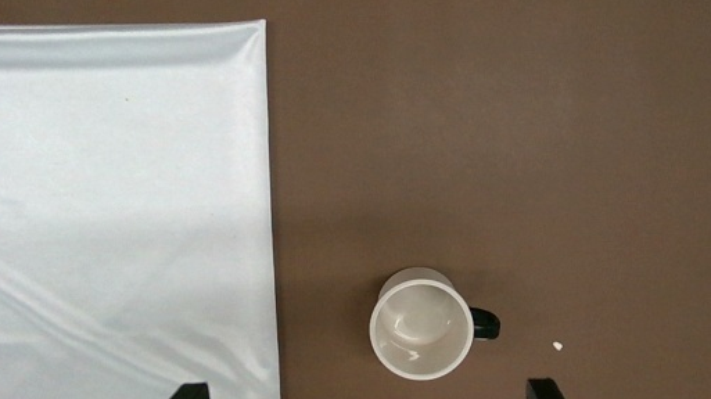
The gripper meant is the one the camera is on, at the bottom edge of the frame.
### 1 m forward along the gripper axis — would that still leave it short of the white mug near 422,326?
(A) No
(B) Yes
A

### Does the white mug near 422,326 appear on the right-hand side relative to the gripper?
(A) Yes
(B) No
A

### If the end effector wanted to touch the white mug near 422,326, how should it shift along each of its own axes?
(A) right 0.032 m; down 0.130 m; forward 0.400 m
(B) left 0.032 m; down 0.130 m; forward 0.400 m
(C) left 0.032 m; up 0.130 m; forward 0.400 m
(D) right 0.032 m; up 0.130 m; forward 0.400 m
A

